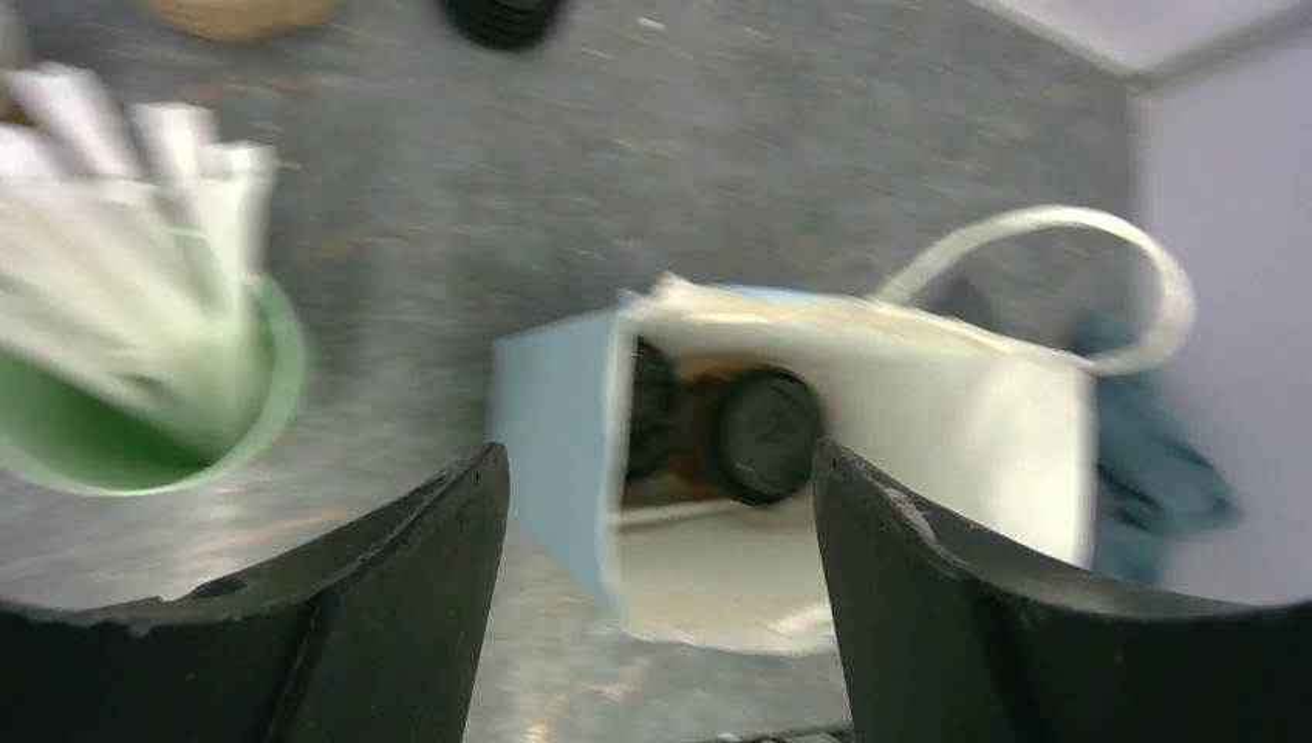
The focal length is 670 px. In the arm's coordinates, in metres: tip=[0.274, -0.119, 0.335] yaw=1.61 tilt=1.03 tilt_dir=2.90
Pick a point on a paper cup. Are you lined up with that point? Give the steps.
Paper cup: pixel (79, 448)
Spot straight below the gripper: (458, 443)
Error right in the image ≈ -0.168 m
Error up in the image ≈ 0.001 m
Image right, in the arm's axes = (cos(yaw), sin(yaw)) = (cos(1.61), sin(1.61)) = (-0.039, 0.999)
Image up, in the arm's axes = (-sin(yaw), cos(yaw)) = (-0.999, -0.039)
Move = error right × image right + error up × image up = -0.168 × (-0.039, 0.999) + 0.001 × (-0.999, -0.039) = (0.006, -0.168) m
Target = tip + move = (0.274, -0.119) + (0.006, -0.168) = (0.280, -0.287) m
Length of the move = √(0.006² + (-0.168)²) = 0.168 m
Lined up (within 0.02 m)? 0.168 ≥ 0.02, so no
